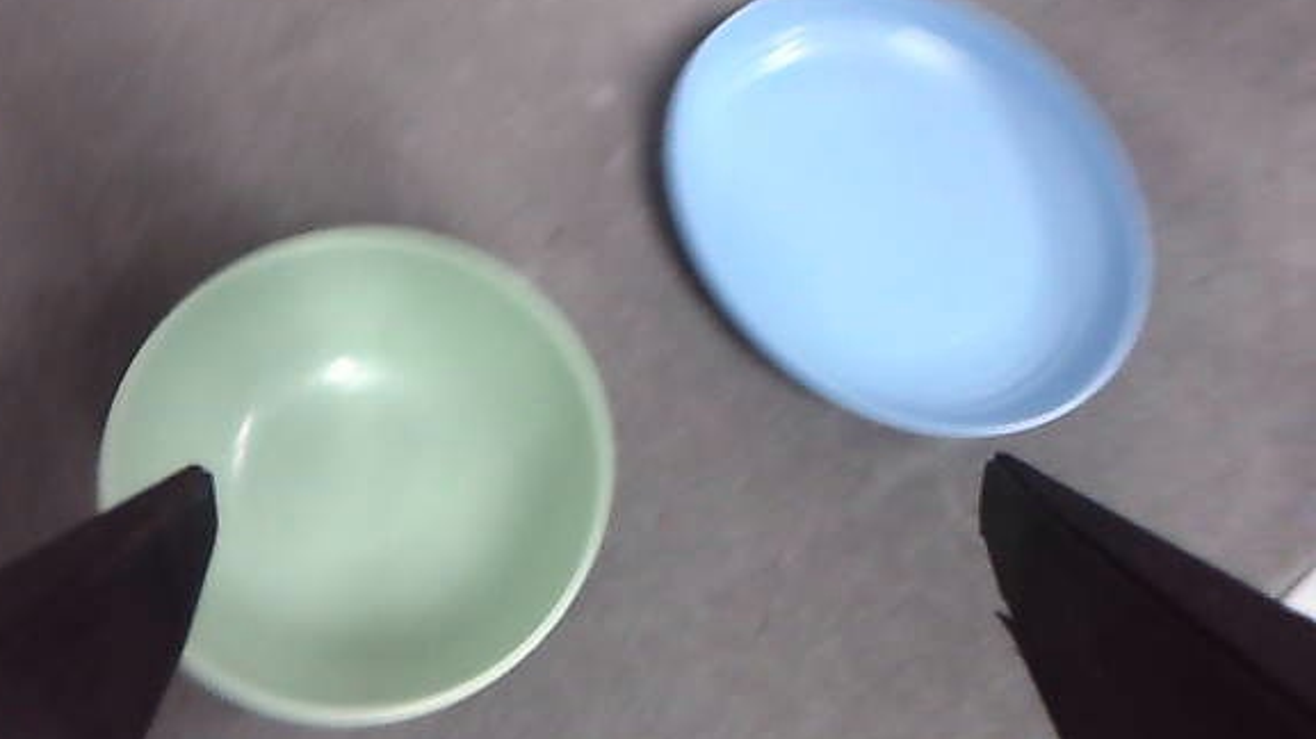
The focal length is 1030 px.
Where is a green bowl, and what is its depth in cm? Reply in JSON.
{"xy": [391, 409], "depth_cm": 35.3}
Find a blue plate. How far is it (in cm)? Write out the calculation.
Location: (908, 204)
Edge pixels: (726, 22), (1095, 392)
Apparent span = √((1095 - 726)² + (392 - 22)²) = 523 px
Physical span ≈ 20.2 cm
Depth = focal length × physical span / apparent span = 1030 × 20.2 / 523 = 39.8 cm
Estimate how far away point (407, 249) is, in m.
0.32
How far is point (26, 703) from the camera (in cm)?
8.8
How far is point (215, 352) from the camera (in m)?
0.31
